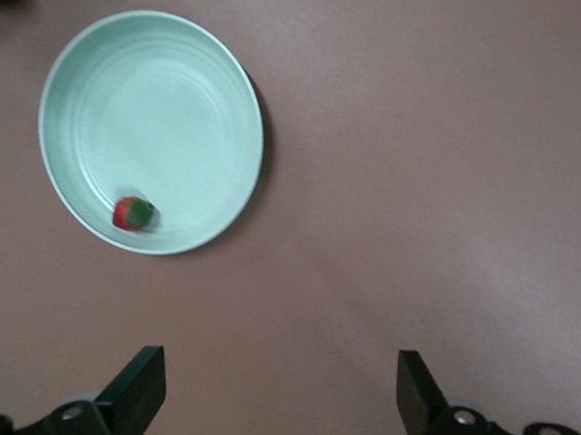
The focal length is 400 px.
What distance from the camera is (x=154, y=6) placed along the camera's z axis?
1.133 feet

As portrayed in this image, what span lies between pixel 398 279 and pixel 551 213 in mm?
135

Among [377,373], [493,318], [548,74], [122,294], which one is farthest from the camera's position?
[122,294]

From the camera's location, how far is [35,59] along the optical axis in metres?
0.371

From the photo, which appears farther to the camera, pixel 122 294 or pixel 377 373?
pixel 122 294

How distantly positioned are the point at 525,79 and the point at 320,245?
0.212 m

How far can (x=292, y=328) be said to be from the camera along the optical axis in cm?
36.2

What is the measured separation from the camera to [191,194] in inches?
14.07

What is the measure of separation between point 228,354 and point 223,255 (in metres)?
0.096

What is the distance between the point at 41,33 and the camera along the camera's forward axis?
36.6cm

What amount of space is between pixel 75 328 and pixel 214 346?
0.147m

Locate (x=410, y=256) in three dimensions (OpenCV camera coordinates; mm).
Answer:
(104, 34, 335)

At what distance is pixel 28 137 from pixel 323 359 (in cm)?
34.7

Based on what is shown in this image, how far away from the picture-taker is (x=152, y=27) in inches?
13.06

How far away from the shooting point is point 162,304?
38.1cm

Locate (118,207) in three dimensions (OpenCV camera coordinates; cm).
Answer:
(-14.6, -0.8, 34.2)

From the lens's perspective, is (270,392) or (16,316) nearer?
(270,392)

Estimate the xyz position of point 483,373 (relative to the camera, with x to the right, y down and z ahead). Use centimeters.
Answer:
(17.0, 13.7, 33.8)

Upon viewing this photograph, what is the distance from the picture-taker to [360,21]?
1.043 ft

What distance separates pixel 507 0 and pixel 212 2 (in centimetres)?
23.6

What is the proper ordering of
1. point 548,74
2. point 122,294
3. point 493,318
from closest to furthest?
point 548,74 < point 493,318 < point 122,294

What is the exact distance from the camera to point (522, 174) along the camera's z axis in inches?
12.28

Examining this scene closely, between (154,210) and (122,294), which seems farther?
(122,294)
